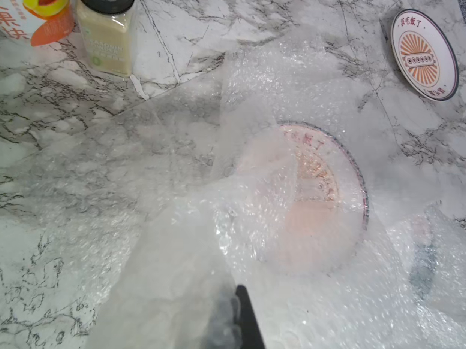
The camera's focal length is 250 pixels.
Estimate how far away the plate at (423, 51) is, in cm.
45.2
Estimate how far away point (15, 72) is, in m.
0.246
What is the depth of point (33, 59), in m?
0.254
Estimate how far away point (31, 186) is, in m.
0.232
